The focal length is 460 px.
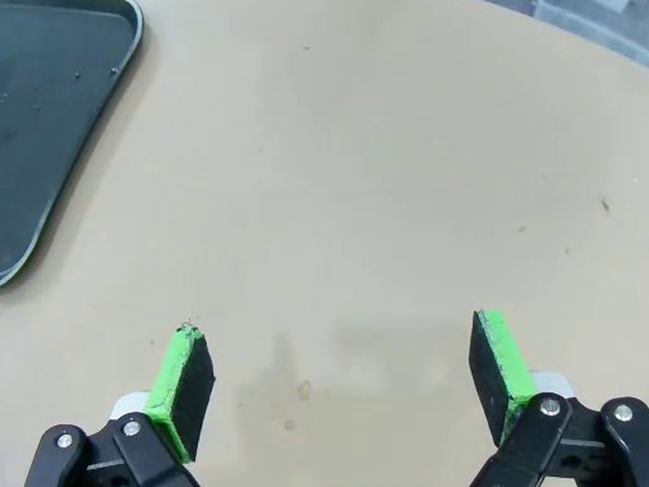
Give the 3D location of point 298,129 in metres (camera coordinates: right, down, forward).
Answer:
(-0.018, -0.076, 0.304)

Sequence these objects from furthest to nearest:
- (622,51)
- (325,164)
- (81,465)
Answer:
(622,51)
(325,164)
(81,465)

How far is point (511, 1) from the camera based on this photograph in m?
1.371

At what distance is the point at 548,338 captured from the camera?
0.262m

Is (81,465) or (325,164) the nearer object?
(81,465)

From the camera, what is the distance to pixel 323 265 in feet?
0.923

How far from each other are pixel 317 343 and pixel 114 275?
5.56 inches

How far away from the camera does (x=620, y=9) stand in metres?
1.351

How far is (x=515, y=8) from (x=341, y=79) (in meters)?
1.418

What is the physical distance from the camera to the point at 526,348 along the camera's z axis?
26.2cm

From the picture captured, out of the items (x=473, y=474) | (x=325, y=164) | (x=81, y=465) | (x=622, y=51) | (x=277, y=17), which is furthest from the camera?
(x=622, y=51)

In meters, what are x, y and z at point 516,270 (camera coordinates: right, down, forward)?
(0.121, 0.018, 0.274)

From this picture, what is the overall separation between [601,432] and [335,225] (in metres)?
0.218

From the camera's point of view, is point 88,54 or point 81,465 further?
point 88,54

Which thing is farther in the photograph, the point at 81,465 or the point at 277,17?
the point at 277,17

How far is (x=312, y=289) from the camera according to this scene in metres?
0.278

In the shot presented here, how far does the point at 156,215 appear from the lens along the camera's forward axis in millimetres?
295

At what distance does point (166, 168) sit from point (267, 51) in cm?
11.3

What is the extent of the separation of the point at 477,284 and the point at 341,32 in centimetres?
20.7

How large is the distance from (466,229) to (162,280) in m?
0.196

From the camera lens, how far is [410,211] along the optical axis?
287mm

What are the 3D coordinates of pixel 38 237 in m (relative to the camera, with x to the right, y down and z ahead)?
(-0.205, -0.003, 0.289)

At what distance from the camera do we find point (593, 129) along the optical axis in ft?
0.971
